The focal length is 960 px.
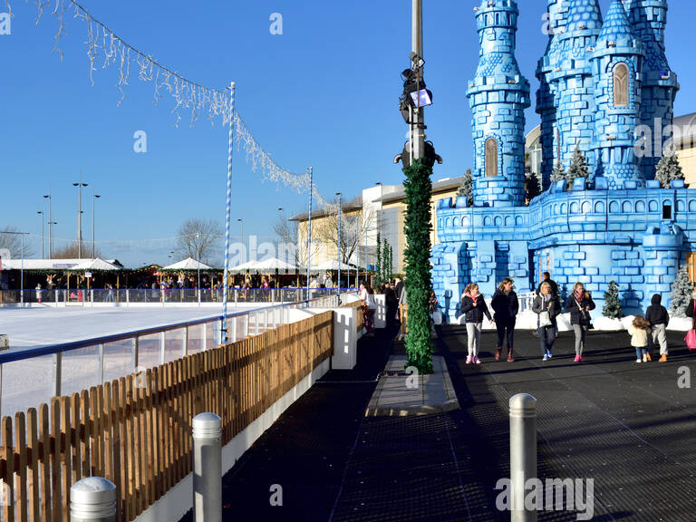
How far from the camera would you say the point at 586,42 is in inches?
1761

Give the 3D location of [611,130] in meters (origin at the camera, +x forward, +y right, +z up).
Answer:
(41.35, 10.96, 5.41)

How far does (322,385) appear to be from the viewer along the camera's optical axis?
16715mm

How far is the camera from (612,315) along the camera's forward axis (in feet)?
118

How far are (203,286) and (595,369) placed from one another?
204 feet

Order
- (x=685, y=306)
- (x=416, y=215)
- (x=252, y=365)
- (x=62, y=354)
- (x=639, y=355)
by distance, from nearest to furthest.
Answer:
1. (x=62, y=354)
2. (x=252, y=365)
3. (x=416, y=215)
4. (x=639, y=355)
5. (x=685, y=306)

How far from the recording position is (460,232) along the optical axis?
45231mm

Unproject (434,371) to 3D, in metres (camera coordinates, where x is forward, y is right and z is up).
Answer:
(17.80, 1.59, -2.04)

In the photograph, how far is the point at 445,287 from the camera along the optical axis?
148 feet

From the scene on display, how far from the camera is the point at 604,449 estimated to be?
32.0 ft

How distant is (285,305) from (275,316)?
7.99ft

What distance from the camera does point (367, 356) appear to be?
23.7m

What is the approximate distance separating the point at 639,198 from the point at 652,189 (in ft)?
2.14

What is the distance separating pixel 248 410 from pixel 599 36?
37.3 metres

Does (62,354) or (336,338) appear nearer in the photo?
(62,354)

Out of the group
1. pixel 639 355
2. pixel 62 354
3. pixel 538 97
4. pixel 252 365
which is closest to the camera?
pixel 62 354

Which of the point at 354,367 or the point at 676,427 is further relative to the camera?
the point at 354,367

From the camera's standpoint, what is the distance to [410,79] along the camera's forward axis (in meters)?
16.9

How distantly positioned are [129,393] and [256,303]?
53.0m

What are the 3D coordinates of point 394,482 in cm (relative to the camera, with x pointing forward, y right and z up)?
(825, 40, -191)

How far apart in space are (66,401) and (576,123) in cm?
4181

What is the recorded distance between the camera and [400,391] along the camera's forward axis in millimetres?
14323

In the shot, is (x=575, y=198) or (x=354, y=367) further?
(x=575, y=198)
